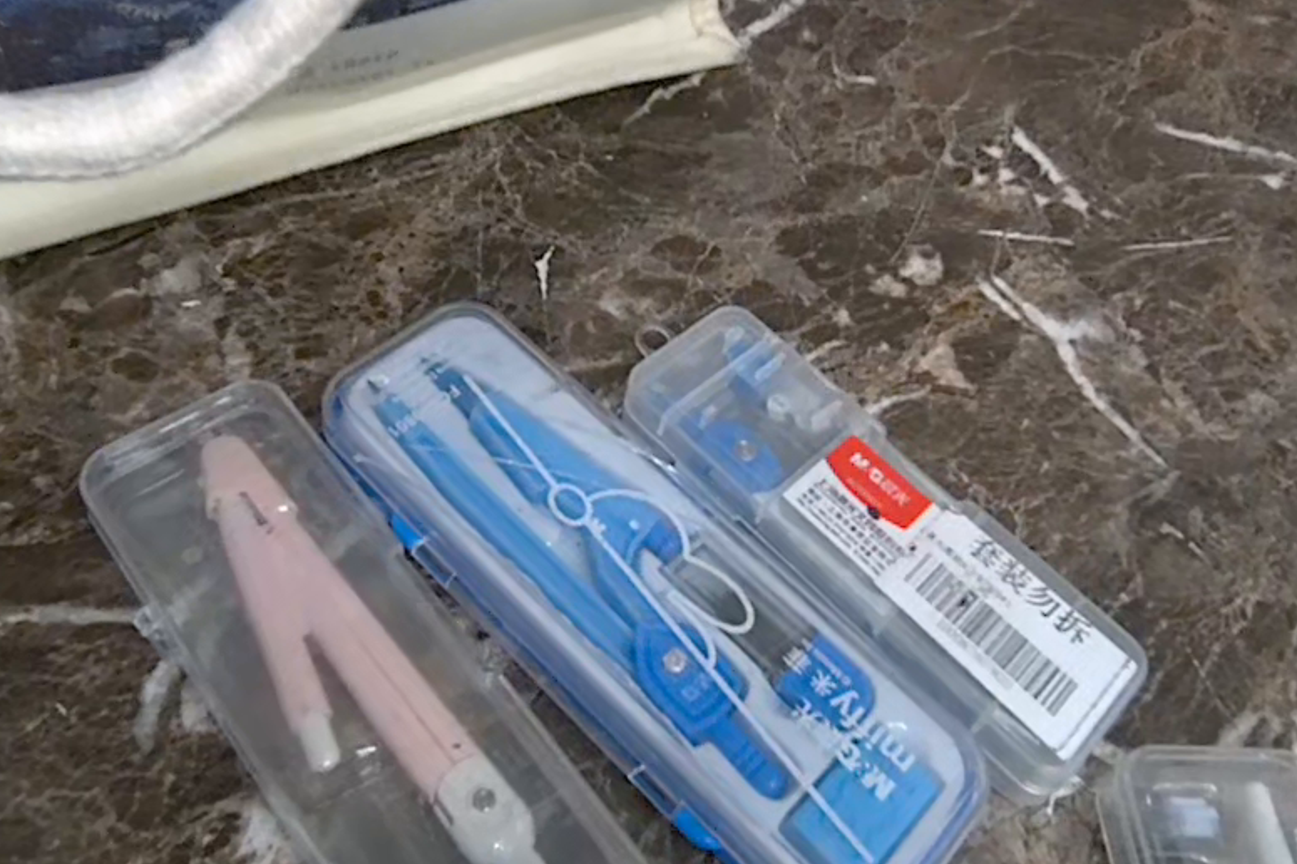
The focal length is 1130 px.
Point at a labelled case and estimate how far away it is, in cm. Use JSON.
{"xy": [770, 439], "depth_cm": 25.8}
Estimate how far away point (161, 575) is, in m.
0.218
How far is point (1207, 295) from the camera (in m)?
0.337
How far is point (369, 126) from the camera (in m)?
0.306
